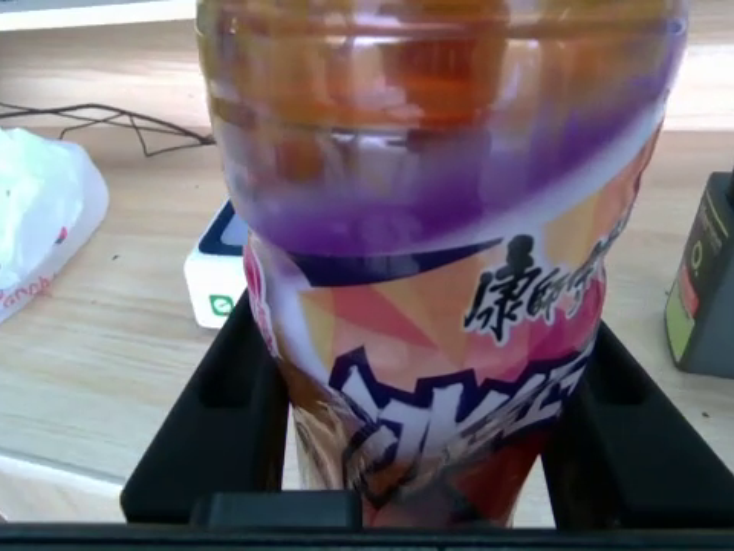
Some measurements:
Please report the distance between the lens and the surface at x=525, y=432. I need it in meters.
Estimated at 0.083m.

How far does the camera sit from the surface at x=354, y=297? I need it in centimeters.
The depth is 6.9cm.

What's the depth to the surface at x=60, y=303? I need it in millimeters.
Depth: 425mm.

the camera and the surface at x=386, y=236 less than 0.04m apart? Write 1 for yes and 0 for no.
0

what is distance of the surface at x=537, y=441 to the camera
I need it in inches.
Around 3.4in.

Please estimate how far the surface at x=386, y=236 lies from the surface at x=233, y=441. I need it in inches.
They're about 1.5in apart.

